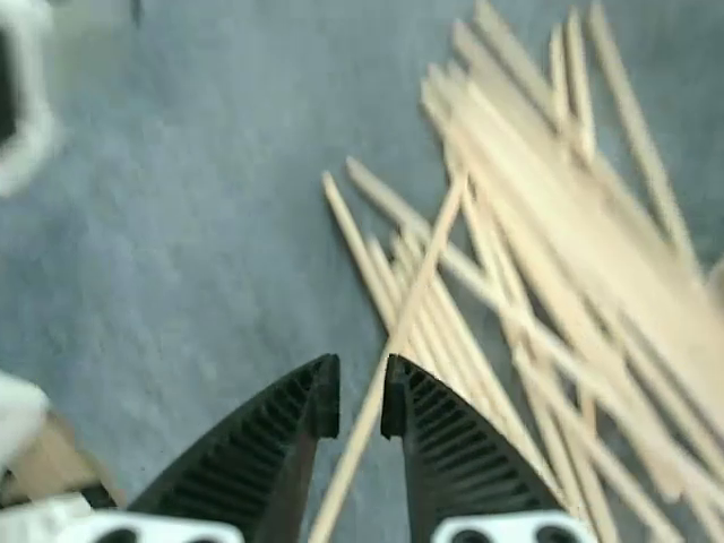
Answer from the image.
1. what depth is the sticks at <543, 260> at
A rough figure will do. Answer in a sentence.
The estimated depth of the sticks at <543, 260> from the camera is 8 inches.
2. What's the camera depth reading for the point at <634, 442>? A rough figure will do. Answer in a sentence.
The camera is separated from the point at <634, 442> by 7 inches.
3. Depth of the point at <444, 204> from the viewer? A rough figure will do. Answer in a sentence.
From the look of it, the point at <444, 204> is 9 inches from the camera.
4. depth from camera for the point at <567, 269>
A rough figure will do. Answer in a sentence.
Seen from the camera, the point at <567, 269> lies at a depth of 8 inches.
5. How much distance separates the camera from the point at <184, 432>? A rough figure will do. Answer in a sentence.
The distance from the camera to the point at <184, 432> comes out to 8 inches.
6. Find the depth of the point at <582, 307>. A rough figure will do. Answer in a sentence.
From the lens, the point at <582, 307> is about 8 inches away.
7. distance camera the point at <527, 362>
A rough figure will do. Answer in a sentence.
From the viewpoint of this photo, the point at <527, 362> is 8 inches away.
